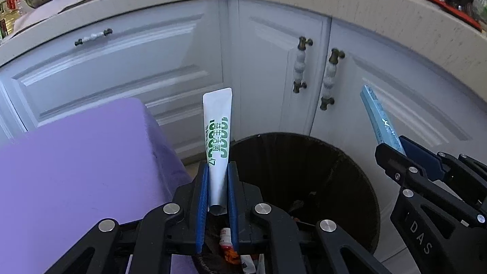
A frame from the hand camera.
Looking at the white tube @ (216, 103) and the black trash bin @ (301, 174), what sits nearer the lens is the white tube.
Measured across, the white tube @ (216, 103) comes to 14 mm.
